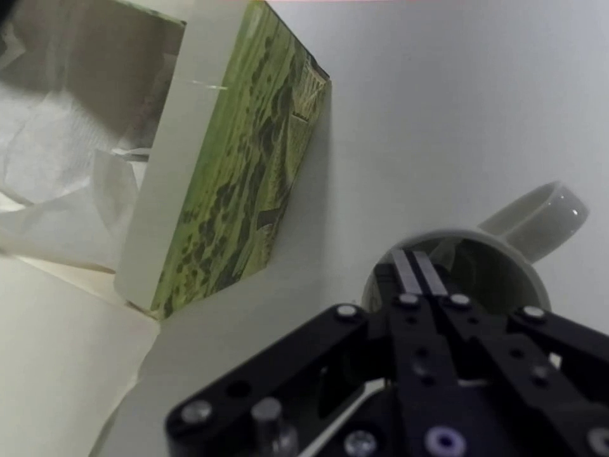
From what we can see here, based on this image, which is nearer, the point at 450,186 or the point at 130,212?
the point at 130,212

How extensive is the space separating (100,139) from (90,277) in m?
0.074

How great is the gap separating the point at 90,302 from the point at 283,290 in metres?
0.138

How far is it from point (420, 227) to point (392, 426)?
20.4 cm

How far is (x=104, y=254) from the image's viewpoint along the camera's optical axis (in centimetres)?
20.7

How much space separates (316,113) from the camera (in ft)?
0.926

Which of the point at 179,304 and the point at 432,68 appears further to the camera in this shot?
the point at 432,68

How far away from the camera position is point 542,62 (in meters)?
0.250

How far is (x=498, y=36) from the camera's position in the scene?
0.255 m

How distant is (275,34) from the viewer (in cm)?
18.7

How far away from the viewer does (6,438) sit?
195 mm

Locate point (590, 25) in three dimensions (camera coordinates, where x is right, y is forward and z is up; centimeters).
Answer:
(15.3, 24.1, 10.9)

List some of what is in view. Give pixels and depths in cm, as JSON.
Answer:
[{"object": "green box", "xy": [241, 171], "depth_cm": 21.0}]

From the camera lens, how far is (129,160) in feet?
0.768

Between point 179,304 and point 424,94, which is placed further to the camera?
point 424,94

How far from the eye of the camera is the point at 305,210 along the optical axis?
300 mm

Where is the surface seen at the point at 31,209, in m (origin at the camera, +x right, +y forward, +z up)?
(-0.111, 0.196, 0.008)

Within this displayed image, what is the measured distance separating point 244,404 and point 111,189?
149 millimetres
